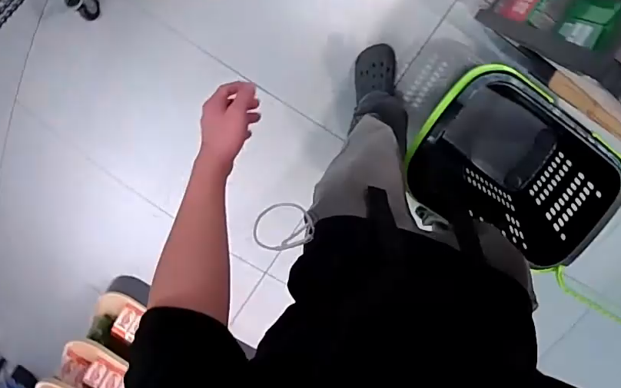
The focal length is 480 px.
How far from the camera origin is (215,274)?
507 mm

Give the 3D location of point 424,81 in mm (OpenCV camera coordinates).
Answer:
(342, -339, 1379)

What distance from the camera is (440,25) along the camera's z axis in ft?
4.24

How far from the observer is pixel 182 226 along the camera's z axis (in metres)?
0.53

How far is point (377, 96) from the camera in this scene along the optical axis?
129.2 centimetres

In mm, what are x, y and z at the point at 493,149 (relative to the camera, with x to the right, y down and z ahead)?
(571, -134, 1402)

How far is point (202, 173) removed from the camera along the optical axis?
56.3 centimetres

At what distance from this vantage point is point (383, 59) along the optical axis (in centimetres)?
132.7

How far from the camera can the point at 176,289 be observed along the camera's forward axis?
1.526ft

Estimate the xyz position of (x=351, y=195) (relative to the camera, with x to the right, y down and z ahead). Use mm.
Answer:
(63, 3, 732)

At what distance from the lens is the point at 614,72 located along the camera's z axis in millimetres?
501

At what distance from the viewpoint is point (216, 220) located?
1.814 ft
